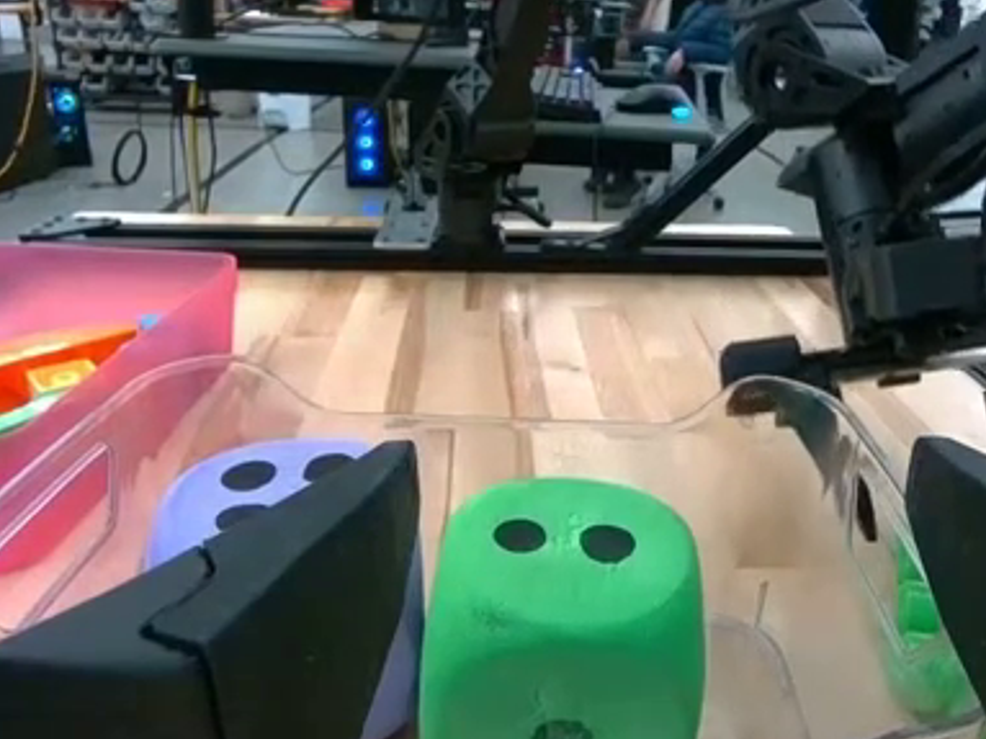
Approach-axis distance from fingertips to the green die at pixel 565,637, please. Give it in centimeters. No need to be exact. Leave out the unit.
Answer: 8
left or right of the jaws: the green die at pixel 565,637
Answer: left
